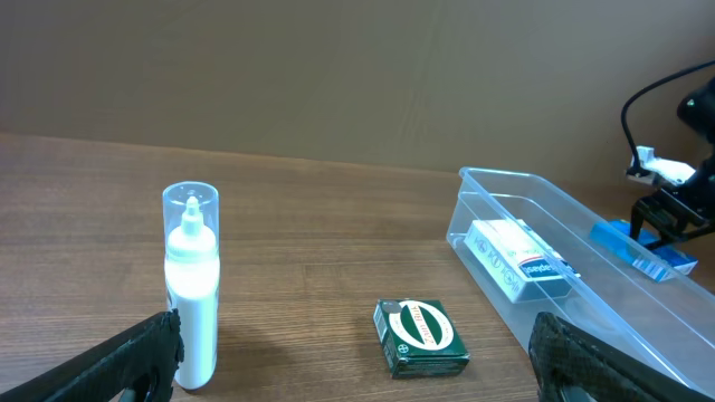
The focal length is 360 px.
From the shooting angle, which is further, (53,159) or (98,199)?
(53,159)

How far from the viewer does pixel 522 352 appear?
33.8 centimetres

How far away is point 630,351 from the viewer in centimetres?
24.4

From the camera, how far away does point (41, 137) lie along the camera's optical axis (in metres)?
0.513

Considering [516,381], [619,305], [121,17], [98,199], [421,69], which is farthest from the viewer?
[421,69]

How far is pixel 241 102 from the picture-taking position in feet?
1.814

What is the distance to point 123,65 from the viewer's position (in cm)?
49.3

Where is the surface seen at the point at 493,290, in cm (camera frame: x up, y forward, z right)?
(-9.6, 39.2, 14.6)

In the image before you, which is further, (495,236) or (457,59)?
(457,59)

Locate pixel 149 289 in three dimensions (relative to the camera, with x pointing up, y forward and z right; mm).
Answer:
(-77, 315, -184)

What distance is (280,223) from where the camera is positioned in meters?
0.444

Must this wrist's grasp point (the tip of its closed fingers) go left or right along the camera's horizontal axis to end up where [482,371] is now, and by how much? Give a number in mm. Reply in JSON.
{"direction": "right", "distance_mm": 107}

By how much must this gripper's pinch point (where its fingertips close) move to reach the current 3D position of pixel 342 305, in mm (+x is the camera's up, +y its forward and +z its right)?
(-65, 251, -15)

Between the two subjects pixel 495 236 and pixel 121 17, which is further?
pixel 121 17

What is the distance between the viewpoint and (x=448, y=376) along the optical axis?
0.981 ft

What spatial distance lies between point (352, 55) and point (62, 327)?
0.475m

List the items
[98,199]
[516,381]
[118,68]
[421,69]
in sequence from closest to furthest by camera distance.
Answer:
[516,381]
[98,199]
[118,68]
[421,69]

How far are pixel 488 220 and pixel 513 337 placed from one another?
0.399 ft

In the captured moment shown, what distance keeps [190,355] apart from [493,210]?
31.6 cm

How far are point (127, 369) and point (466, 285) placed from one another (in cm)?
38.2

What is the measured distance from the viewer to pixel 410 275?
407 mm

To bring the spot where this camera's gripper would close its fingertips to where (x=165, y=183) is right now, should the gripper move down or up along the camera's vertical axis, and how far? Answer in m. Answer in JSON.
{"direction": "up", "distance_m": 0.058}

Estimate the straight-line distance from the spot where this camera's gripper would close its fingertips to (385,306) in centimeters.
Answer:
23.4

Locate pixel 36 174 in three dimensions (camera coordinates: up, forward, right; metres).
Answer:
(0.033, 0.432, -0.389)

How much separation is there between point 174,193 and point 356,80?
1.409ft

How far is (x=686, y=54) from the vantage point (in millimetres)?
673

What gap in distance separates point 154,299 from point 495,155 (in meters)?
0.623
